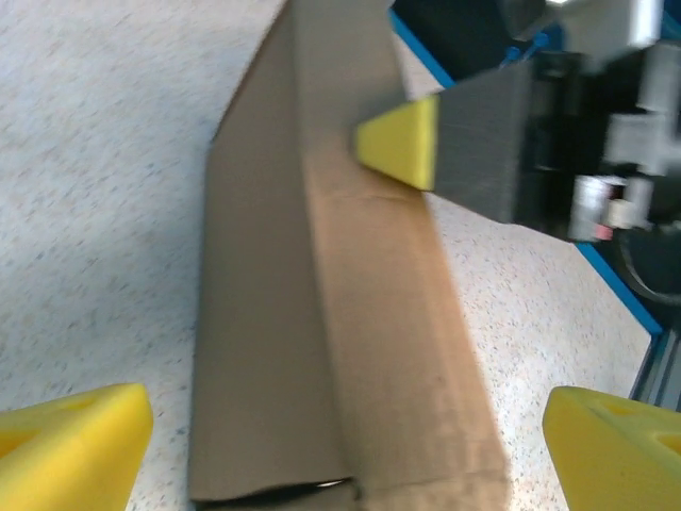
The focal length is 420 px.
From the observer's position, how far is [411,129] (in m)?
0.156

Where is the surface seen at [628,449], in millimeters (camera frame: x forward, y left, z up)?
(67, -47, -32)

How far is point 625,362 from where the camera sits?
1.689 feet

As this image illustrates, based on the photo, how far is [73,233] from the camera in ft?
0.919

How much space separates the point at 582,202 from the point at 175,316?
25.1cm

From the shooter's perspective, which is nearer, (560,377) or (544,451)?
(544,451)

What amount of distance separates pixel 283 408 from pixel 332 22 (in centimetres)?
19.6

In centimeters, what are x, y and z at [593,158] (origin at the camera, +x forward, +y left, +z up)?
(13.8, -8.5, 3.2)

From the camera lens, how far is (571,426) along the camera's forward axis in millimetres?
83

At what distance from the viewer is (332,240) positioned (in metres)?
0.163

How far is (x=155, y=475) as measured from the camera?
23.4cm

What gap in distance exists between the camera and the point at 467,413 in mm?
131

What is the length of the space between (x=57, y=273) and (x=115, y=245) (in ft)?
0.129

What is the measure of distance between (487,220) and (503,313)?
0.133 meters

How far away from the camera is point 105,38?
381 millimetres

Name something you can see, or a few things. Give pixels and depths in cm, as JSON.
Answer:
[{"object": "plain brown corrugated cardboard box", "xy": [320, 320], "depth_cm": 15.2}]

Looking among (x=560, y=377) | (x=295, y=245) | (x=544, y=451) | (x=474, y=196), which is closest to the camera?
(x=474, y=196)

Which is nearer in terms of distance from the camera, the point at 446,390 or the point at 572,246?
the point at 446,390
